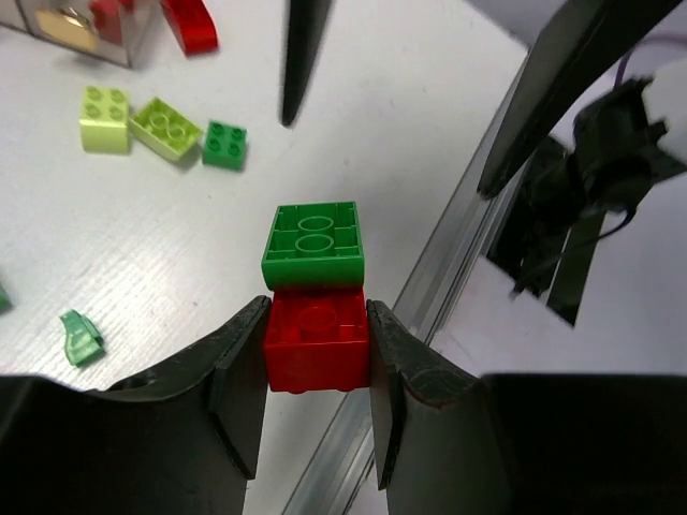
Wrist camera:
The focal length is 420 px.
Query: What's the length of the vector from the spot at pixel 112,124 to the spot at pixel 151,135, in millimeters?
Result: 30 millimeters
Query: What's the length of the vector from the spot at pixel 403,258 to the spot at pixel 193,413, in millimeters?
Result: 332 millimeters
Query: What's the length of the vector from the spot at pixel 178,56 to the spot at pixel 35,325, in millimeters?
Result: 259 millimeters
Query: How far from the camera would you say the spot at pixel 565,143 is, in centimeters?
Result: 51.1 centimeters
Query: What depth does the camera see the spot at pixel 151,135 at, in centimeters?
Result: 32.4 centimeters
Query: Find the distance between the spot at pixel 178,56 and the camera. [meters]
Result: 0.382 meters
